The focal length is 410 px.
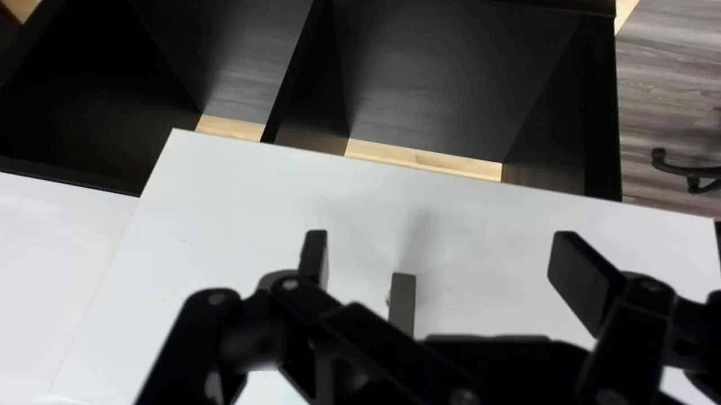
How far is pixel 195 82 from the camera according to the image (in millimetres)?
851

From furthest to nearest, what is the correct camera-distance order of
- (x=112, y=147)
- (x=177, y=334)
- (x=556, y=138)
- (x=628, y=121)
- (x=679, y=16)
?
(x=628, y=121) > (x=679, y=16) > (x=112, y=147) > (x=556, y=138) > (x=177, y=334)

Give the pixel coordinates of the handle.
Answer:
(402, 297)

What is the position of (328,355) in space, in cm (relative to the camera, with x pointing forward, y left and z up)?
(9.4, 0.8, -3.5)

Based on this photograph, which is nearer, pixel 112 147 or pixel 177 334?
pixel 177 334

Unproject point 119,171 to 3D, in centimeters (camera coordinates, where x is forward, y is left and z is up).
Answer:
(71.8, 42.3, 5.6)

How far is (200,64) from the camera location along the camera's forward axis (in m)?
0.793

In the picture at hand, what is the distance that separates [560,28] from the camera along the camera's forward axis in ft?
1.843

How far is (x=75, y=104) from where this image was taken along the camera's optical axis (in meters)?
0.607

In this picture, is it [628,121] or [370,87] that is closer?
[370,87]

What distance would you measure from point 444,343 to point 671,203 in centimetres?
278.3

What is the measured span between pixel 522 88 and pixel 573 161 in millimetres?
245

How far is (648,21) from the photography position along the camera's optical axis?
1.552m

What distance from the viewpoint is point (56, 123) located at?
581mm

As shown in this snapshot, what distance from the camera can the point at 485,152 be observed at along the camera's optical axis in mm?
868

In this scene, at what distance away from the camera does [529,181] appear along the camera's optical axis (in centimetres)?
65.2

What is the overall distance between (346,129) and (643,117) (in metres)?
1.803

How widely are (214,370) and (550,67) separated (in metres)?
0.671
